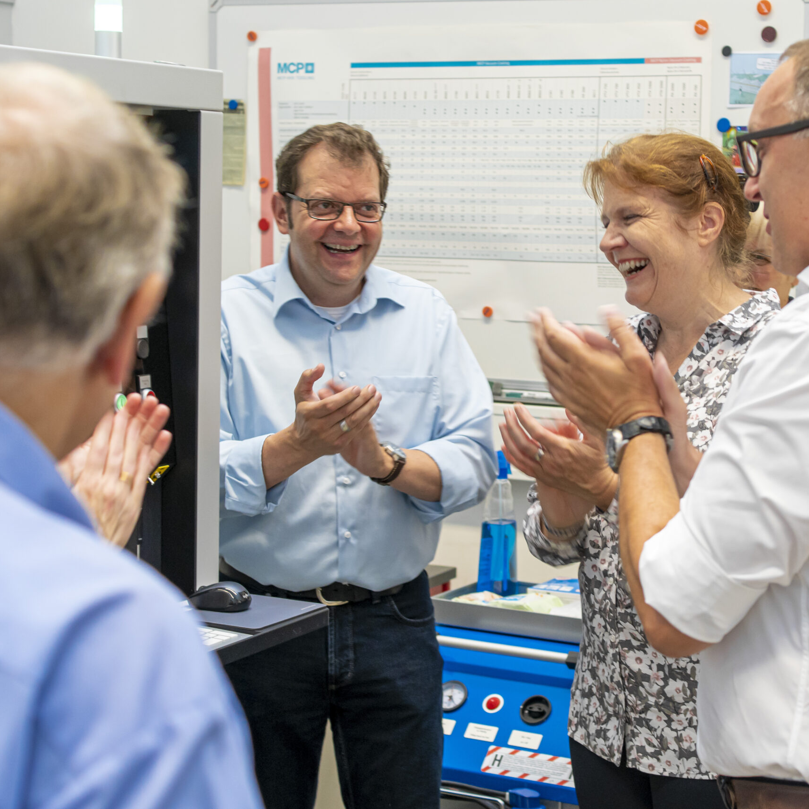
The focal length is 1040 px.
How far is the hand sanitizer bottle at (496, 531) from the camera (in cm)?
269.9
